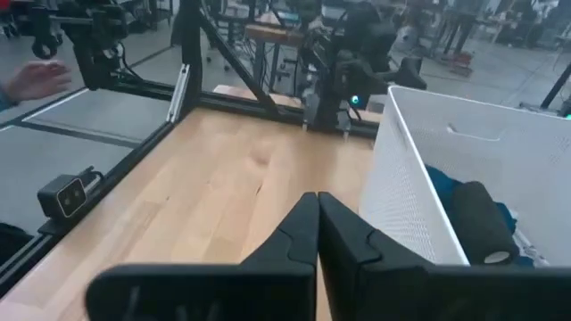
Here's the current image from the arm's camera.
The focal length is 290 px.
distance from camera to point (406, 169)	10.7 in
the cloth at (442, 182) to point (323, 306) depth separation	2.6 in
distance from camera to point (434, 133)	17.3 in
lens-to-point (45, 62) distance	22.3 in
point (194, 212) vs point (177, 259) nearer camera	Point (177, 259)
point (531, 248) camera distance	17.0 in
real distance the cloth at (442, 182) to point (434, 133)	3.0 in
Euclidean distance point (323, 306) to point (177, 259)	7.8 in
